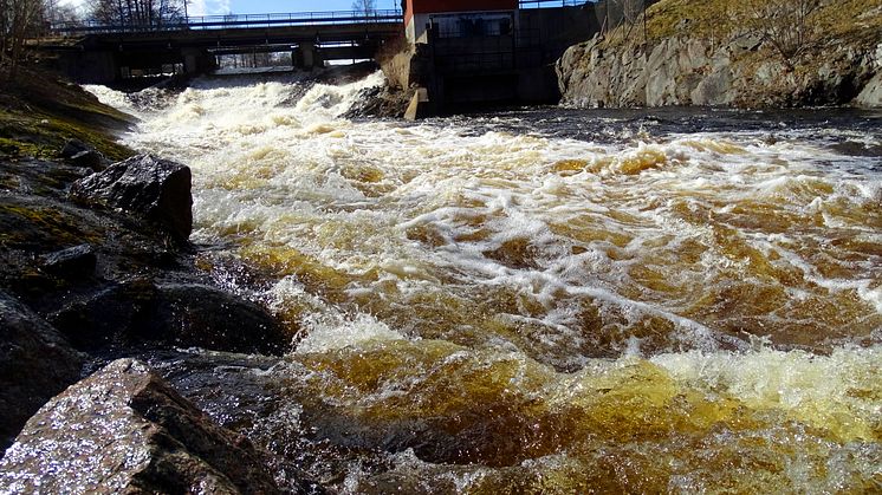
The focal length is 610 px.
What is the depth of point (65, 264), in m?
3.883
